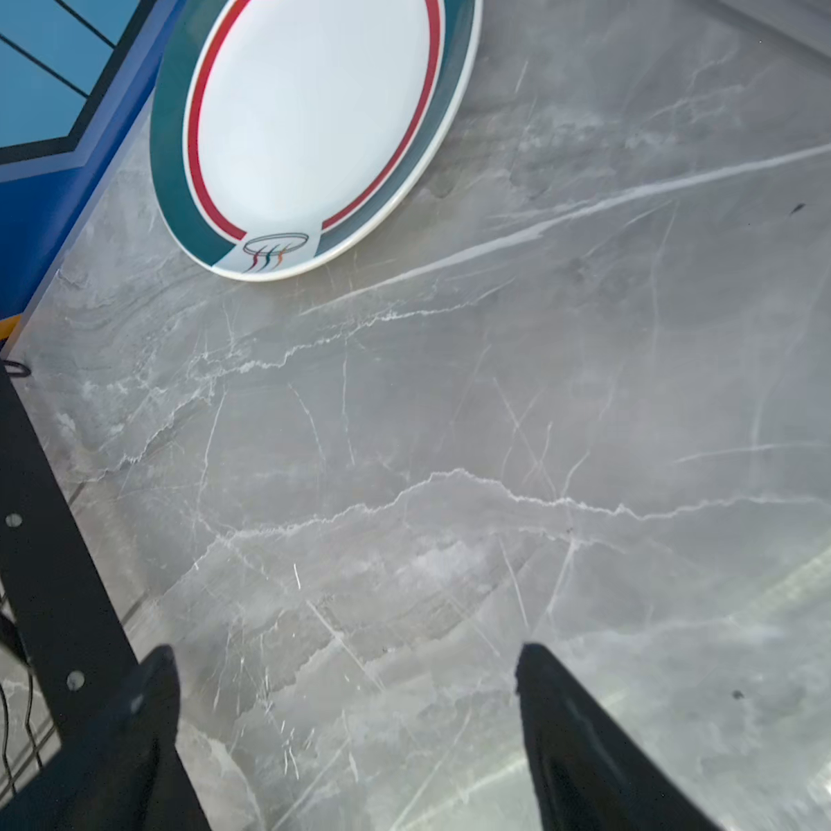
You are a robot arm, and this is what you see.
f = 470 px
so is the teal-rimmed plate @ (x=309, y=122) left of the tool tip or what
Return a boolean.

True

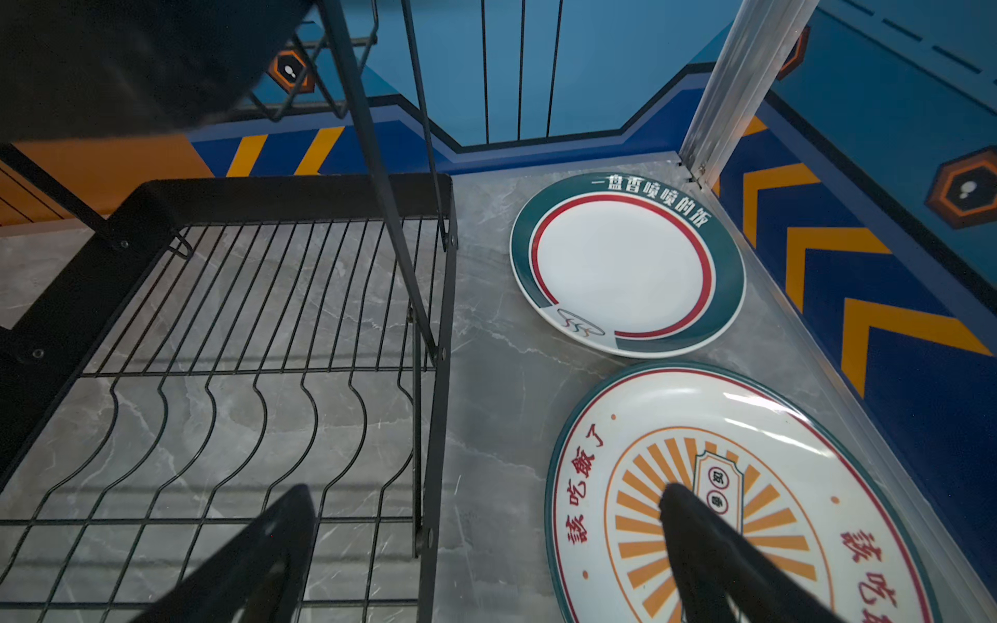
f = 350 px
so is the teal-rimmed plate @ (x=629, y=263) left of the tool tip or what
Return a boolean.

False

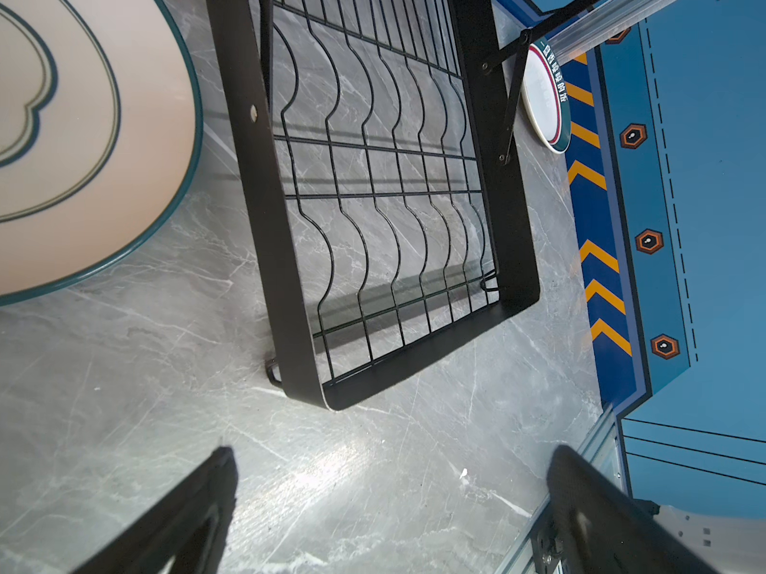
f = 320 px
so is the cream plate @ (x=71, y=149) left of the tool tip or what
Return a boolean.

True

